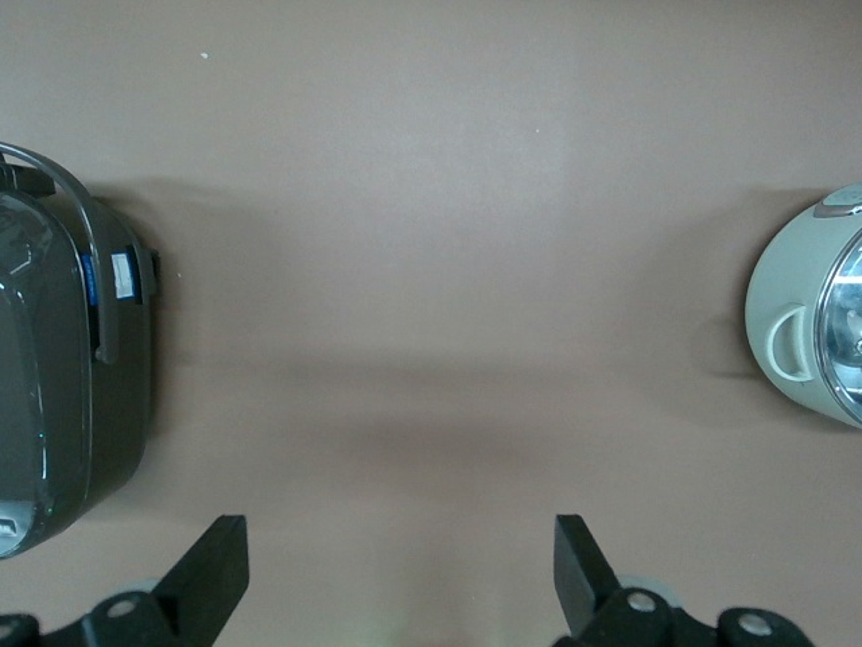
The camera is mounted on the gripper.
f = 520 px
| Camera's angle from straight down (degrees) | 9 |
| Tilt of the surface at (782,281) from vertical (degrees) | 1 |
